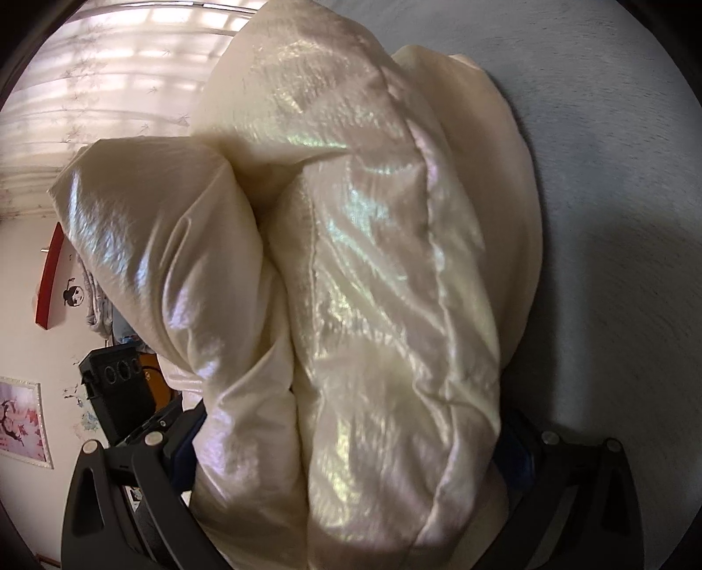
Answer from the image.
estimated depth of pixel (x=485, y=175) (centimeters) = 6.9
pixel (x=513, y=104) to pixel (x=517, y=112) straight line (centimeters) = 0.5
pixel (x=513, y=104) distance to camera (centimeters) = 6.2
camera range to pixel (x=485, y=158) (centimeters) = 6.8
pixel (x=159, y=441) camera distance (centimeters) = 6.0
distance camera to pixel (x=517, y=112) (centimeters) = 6.2
